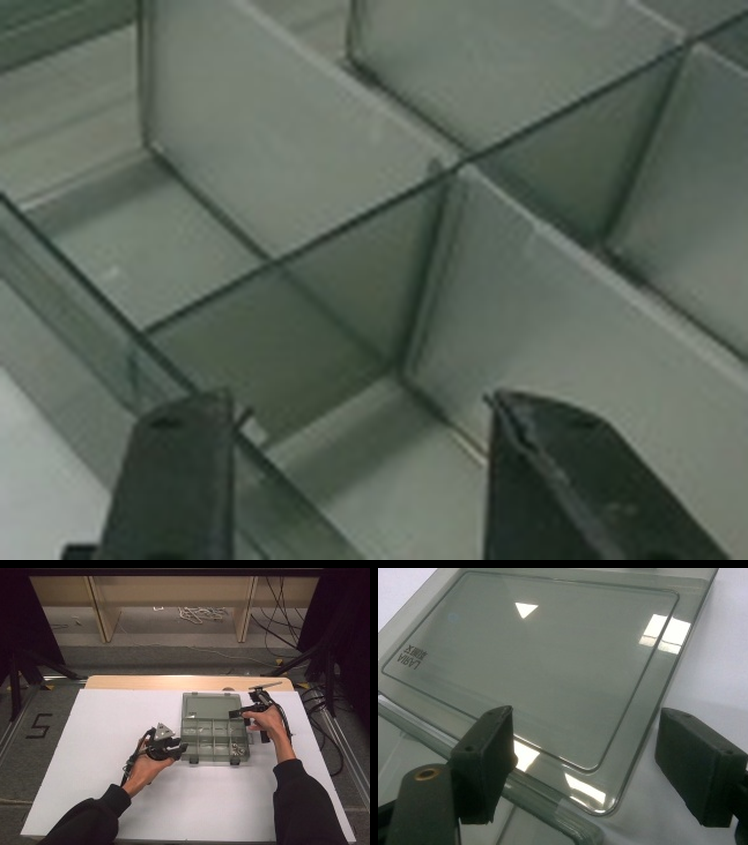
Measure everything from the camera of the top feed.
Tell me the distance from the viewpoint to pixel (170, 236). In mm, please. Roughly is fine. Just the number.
181
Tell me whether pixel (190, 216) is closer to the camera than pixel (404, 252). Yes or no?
No
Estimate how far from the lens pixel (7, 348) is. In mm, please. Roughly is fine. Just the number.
153
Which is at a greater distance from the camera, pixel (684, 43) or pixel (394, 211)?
pixel (684, 43)
